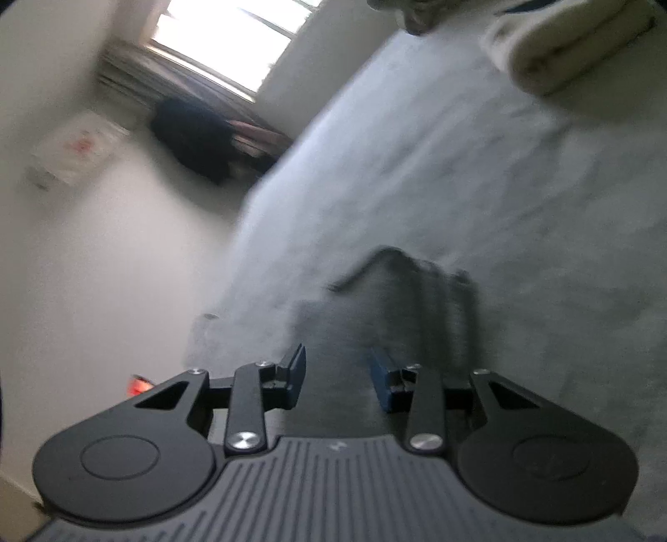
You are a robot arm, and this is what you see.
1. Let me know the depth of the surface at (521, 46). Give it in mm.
159 millimetres
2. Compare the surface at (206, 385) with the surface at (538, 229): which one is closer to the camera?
The surface at (206, 385)
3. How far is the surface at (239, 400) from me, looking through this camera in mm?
74 millimetres
